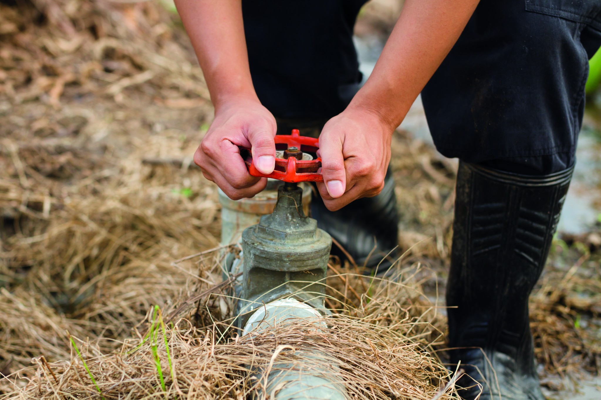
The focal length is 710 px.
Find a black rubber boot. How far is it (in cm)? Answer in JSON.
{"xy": [357, 216], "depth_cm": 111.1}
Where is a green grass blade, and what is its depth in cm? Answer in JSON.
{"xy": [154, 347], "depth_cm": 64.9}
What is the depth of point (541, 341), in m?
1.009
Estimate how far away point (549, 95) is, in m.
0.782
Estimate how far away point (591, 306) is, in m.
1.118
